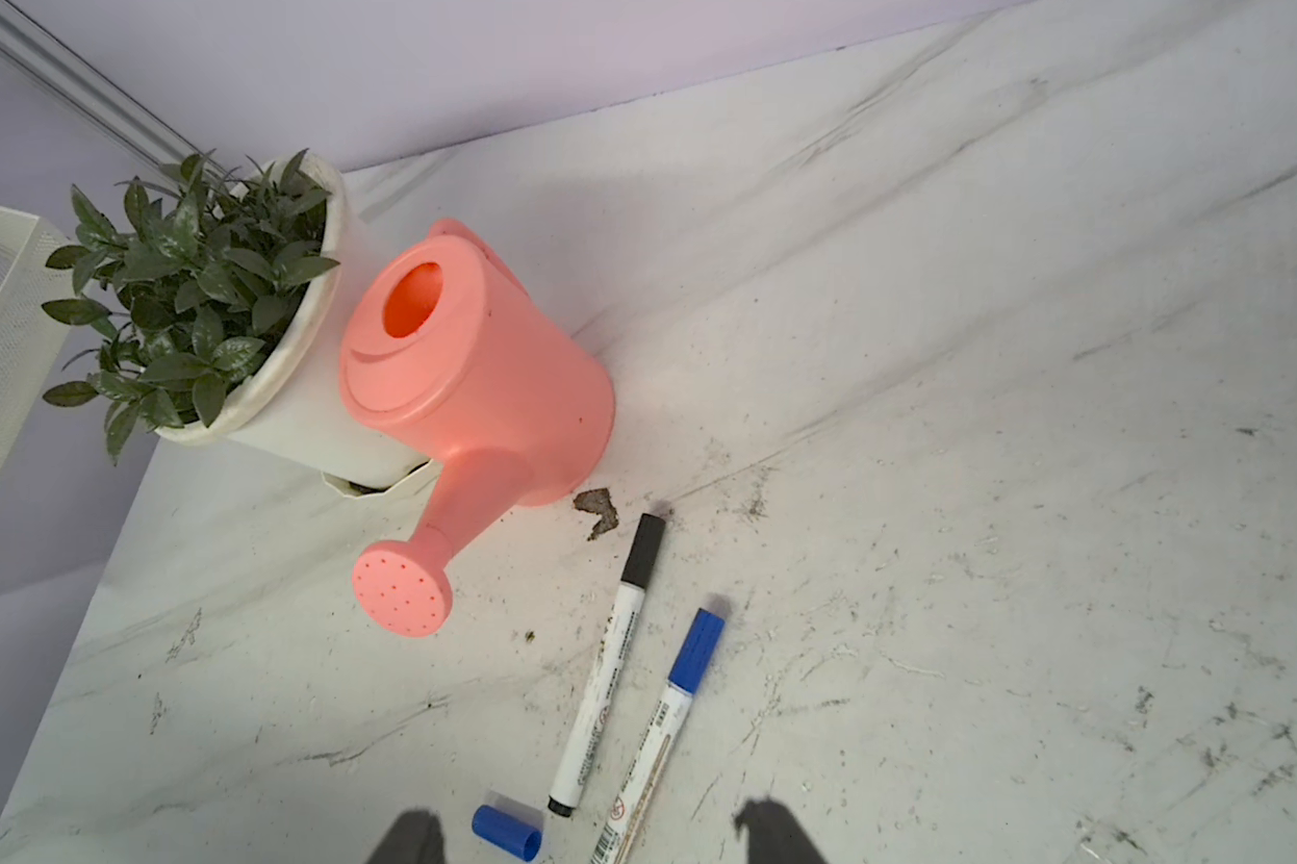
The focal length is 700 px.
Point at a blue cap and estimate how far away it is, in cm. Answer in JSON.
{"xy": [703, 635], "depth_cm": 31.6}
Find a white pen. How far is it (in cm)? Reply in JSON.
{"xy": [612, 653], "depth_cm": 33.5}
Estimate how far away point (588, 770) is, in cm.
32.9
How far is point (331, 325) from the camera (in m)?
0.351
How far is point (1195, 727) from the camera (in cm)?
22.9
